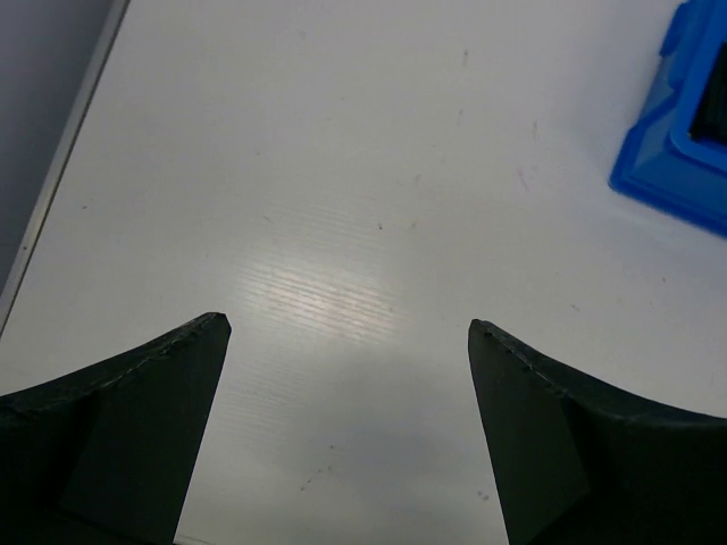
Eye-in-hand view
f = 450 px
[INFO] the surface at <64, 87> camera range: 0.40m
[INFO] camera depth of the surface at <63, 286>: 0.35m
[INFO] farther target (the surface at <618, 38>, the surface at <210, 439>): The surface at <618, 38>
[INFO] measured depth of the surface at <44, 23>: 0.38m
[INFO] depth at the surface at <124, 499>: 0.09m
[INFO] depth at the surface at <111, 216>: 0.36m
